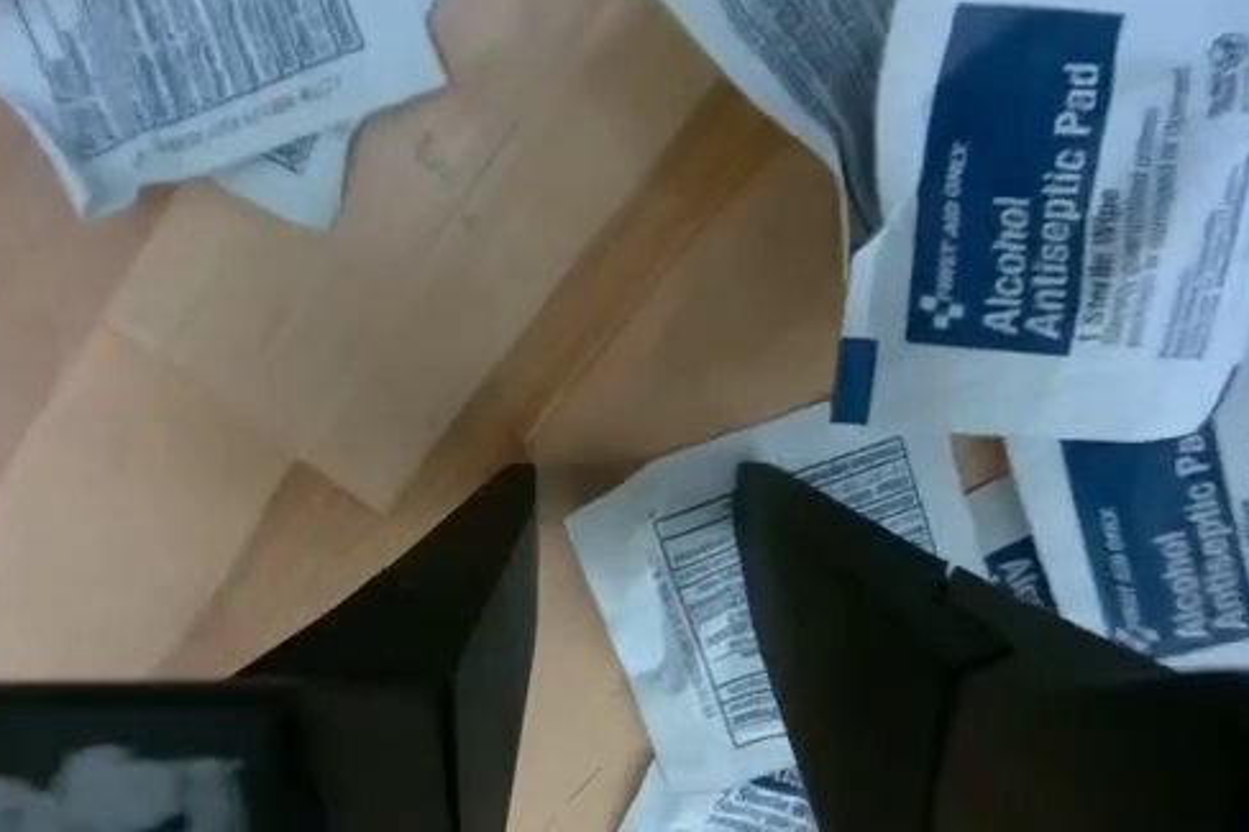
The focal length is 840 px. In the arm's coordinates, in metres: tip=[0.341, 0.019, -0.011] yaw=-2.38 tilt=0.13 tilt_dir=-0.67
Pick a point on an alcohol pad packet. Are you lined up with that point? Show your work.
Alcohol pad packet: pixel (1104, 93)
Where the gripper would land: (655, 507)
Gap right in the image ≈ 0.047 m
Gap up in the image ≈ 0.052 m
Image right, in the arm's axes = (cos(yaw), sin(yaw)) = (cos(-2.38), sin(-2.38)) = (-0.724, -0.690)
Image up, in the arm's axes = (-sin(yaw), cos(yaw)) = (0.690, -0.724)
Move = gap right * image right + gap up * image up = 0.047 * (-0.724, -0.690) + 0.052 * (0.690, -0.724) = (0.002, -0.070) m
New position = tip + move = (0.341, 0.019) + (0.002, -0.070) = (0.343, -0.051) m
Length of the move = sqrt(0.002^2 + (-0.070)^2) = 0.070 m
Lined up (within 0.02 m)? 0.070 >= 0.02, so no
